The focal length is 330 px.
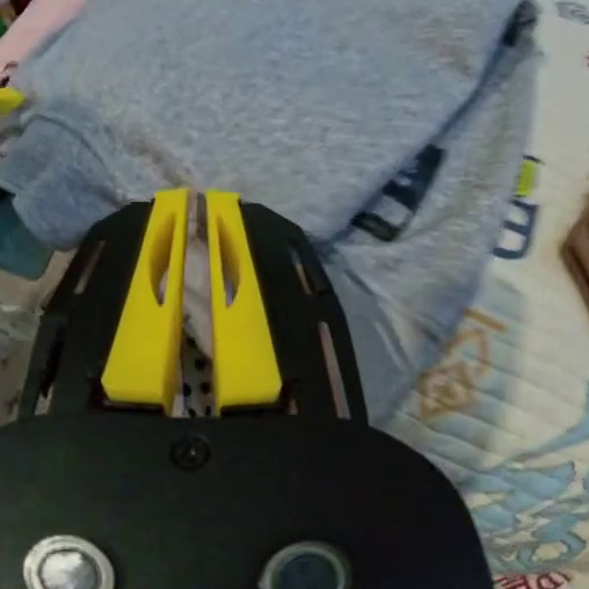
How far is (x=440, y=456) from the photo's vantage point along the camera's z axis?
0.595ft

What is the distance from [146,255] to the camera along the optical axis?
8.4 centimetres

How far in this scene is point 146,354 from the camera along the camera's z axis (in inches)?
2.63

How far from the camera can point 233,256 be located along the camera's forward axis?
3.68 inches

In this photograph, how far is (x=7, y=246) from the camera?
695 mm

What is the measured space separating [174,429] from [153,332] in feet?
0.085

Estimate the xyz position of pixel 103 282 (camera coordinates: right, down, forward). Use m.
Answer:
(-0.048, -0.001, 0.075)

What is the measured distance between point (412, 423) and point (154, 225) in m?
0.179

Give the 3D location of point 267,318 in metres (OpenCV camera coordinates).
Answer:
(-0.006, 0.006, 0.081)

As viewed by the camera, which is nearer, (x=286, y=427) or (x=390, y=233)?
(x=286, y=427)

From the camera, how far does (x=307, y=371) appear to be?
0.074 metres

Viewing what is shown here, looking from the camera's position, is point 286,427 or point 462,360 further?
point 462,360

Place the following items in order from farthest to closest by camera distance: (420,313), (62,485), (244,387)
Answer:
(420,313) > (244,387) > (62,485)

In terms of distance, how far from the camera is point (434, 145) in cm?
21.1

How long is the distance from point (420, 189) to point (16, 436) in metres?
0.225

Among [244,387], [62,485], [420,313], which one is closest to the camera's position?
[62,485]

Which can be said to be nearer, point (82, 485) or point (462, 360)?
point (82, 485)

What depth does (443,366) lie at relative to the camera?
0.621 feet

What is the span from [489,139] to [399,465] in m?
0.233

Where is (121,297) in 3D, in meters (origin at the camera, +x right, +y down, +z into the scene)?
(-0.042, 0.002, 0.074)

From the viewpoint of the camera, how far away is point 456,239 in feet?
0.620

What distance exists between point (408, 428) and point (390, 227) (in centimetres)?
11.8
